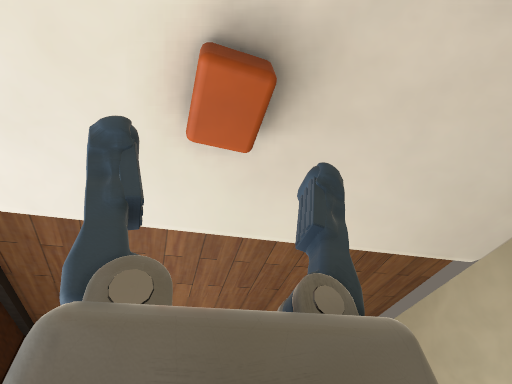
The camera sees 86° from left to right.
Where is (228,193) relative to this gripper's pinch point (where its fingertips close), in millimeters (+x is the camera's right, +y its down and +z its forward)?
(-9, 15, 98)

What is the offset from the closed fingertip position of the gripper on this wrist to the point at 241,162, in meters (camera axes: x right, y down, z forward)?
(0.002, -0.008, 0.078)

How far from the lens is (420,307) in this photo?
9.033ft

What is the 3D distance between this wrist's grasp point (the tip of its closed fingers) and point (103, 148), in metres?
0.049

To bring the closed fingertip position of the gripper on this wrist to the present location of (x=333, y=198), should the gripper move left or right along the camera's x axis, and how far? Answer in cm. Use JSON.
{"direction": "right", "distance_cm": 4.5}

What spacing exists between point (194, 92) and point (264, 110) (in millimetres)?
37

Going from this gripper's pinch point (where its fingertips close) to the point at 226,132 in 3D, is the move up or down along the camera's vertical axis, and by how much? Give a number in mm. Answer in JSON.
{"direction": "up", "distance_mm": 19}

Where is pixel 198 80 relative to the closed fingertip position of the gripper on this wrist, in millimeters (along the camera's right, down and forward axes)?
(-15, -40, 11)

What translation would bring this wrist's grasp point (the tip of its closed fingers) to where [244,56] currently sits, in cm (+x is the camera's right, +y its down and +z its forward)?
(0.7, -5.5, 1.8)

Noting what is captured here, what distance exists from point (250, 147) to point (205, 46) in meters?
0.057

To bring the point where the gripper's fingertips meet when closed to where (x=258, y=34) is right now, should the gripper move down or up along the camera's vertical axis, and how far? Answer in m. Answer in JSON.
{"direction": "up", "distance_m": 0.069}

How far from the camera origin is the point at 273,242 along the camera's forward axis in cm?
186.0

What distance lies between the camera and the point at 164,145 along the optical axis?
0.603 ft

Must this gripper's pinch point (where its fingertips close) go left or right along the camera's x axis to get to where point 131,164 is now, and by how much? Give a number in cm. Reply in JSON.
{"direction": "left", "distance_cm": 2.8}

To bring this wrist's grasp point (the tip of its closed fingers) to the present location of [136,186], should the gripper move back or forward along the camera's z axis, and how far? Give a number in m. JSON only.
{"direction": "back", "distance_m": 0.038}

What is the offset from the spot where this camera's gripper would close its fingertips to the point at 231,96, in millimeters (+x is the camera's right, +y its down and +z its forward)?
(0, -34, 16)

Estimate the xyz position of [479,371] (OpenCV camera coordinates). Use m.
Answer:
(1.776, 1.426, 2.170)

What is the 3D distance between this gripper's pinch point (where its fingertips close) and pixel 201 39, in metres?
0.071

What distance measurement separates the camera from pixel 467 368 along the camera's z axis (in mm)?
2256

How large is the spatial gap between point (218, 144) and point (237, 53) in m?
0.048
